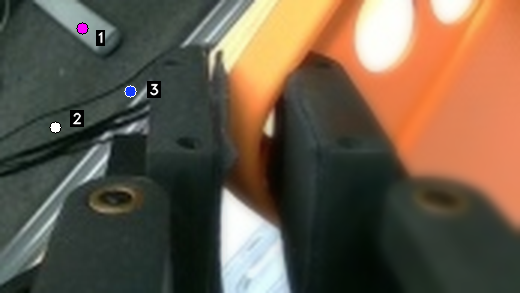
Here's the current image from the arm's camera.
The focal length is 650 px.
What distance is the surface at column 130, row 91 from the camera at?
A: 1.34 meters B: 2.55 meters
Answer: A
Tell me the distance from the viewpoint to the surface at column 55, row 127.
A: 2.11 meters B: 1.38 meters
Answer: B
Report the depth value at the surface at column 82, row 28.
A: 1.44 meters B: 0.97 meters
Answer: A
